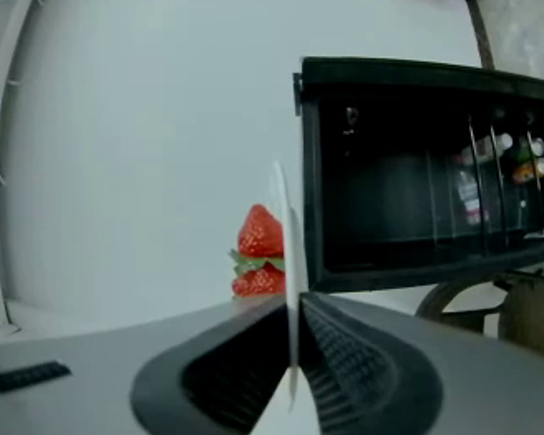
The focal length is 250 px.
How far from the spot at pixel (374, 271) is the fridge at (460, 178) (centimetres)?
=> 51.6 cm
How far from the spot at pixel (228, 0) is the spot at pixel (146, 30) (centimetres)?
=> 41.3 cm
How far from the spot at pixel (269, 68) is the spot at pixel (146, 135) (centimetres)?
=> 59.2 cm
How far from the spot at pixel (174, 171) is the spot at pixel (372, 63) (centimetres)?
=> 86.0 cm
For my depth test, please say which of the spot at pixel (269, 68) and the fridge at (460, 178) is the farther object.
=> The spot at pixel (269, 68)
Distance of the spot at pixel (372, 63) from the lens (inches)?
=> 14.0 in
